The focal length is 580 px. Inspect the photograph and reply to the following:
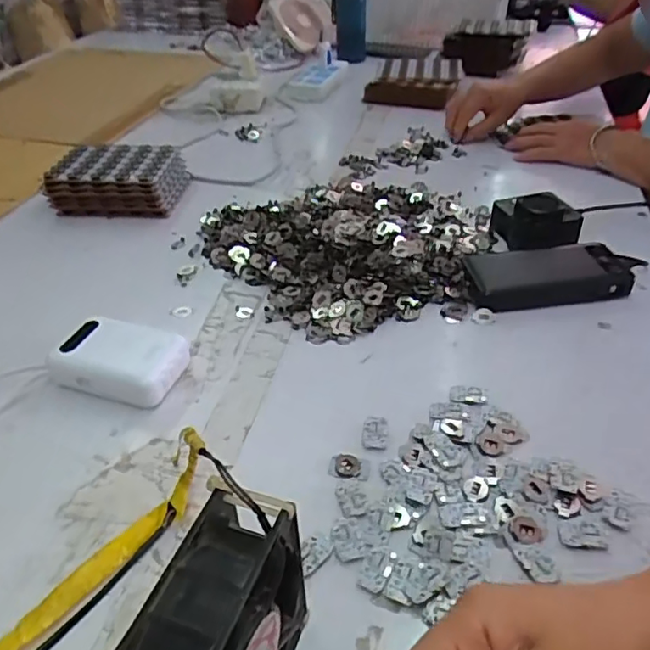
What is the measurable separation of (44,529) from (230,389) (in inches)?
6.77

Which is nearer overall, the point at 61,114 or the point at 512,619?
the point at 512,619

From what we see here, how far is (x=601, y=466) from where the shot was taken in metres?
0.416

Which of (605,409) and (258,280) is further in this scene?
(258,280)

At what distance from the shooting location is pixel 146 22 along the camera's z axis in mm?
1581

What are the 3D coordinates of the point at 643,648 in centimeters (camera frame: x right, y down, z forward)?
(13.4, 13.7, 24.3)

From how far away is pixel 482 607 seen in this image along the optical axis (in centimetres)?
25.6

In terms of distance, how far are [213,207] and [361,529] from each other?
0.500 metres

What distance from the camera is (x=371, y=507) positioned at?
39.2cm

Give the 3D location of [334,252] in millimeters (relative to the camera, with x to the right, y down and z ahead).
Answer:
(10, -76, 607)

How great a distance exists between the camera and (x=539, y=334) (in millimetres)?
542

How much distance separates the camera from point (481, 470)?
41.3 centimetres

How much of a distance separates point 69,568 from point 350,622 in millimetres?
187

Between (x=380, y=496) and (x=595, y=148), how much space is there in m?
0.627

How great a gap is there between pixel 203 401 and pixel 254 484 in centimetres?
9.3

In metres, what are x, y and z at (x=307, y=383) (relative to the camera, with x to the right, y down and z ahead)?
(-0.015, 0.050, 0.493)

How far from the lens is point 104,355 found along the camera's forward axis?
0.480 metres

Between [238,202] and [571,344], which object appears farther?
[238,202]

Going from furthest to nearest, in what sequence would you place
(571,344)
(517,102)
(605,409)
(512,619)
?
1. (517,102)
2. (571,344)
3. (605,409)
4. (512,619)

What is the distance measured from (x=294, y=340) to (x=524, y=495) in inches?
9.53

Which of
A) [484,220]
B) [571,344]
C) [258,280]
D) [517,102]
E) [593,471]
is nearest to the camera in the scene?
[593,471]

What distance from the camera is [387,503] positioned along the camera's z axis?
39.3 cm

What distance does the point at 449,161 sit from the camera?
85.8cm
